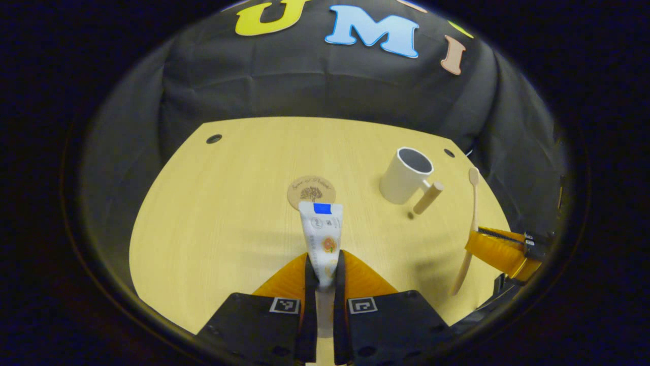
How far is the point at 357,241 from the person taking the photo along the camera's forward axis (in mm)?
274

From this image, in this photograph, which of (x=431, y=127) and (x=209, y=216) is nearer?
(x=209, y=216)

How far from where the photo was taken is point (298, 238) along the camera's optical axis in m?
0.267

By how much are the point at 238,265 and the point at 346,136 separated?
0.494 metres

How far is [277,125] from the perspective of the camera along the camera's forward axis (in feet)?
1.699

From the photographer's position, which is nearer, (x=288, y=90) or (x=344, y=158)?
(x=344, y=158)

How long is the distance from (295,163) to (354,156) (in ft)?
0.543

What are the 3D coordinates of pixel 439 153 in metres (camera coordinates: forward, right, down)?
(0.530, 0.464, -0.160)

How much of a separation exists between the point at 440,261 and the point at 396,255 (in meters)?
0.115

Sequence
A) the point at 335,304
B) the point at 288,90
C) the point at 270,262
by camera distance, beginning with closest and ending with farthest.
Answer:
the point at 335,304 → the point at 270,262 → the point at 288,90

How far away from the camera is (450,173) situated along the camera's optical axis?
455mm

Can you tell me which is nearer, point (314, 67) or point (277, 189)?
point (277, 189)

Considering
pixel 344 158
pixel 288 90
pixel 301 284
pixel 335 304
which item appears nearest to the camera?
pixel 335 304

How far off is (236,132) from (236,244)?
432 millimetres

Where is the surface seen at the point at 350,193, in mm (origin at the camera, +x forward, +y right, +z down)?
(346, 53, 14)

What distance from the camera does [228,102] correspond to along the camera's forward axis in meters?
0.621

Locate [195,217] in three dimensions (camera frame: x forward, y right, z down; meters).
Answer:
(0.254, -0.271, 0.070)

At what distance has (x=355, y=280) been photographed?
0.302 ft

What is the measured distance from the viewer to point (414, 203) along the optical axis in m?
0.346

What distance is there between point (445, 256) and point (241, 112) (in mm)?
1026

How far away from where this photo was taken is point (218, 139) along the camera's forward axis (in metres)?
0.439

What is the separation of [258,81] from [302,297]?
847 mm

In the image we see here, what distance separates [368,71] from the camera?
519 millimetres
